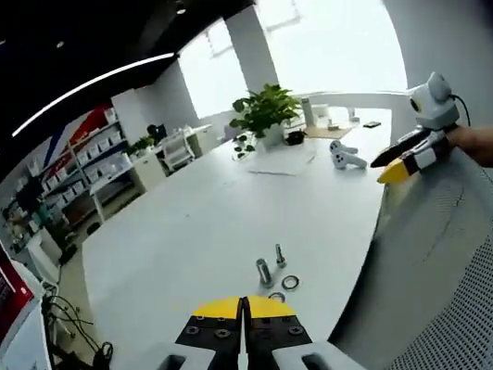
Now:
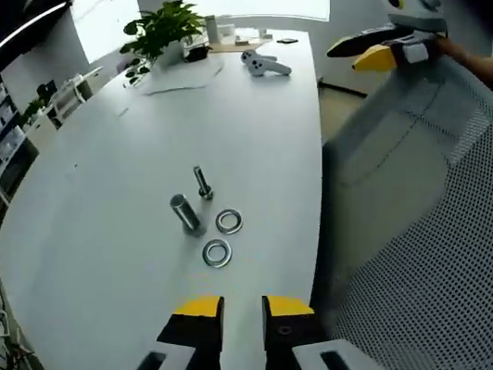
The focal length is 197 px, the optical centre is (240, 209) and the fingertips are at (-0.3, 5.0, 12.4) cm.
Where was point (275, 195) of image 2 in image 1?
[327, 271]
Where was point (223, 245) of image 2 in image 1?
[282, 297]
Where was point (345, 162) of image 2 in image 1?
[389, 252]
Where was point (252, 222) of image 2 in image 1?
[306, 285]
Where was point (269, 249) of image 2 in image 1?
[311, 305]
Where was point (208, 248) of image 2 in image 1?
[271, 297]
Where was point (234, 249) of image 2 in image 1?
[289, 301]
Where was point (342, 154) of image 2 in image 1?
[387, 246]
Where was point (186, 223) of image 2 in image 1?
[263, 277]
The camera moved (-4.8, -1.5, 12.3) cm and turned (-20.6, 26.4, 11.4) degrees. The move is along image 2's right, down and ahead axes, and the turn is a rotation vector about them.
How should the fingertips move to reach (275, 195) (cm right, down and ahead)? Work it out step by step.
Same point in image 1: (327, 271)
Lens distortion: too large to triangulate
Estimated depth ≈ 27.6 cm
Right of the camera = (x - centre x) × depth / focal length = (275 - 240) × 27.6 / 197 = 4.9 cm
Down from the camera = (y - centre y) × depth / focal length = (195 - 209) × 27.6 / 197 = -2.0 cm
From the fingertips = (right, down, depth) - fingertips = (4.9, -2.0, 27.6) - (-0.3, 5.0, 12.4) = (5.2, -7.0, 15.2) cm
Between the fingers? no
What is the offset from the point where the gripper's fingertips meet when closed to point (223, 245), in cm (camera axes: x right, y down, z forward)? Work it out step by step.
Same point in image 1: (282, 297)
Lens distortion: too large to triangulate
Estimated depth ≈ 24.4 cm
Right of the camera ≈ -2.2 cm
Down from the camera ≈ 4.6 cm
From the fingertips = (right, down, depth) - fingertips = (-2.2, 4.6, 24.4) - (-0.3, 5.0, 12.4) = (-1.9, -0.4, 12.0) cm
Between the fingers? no
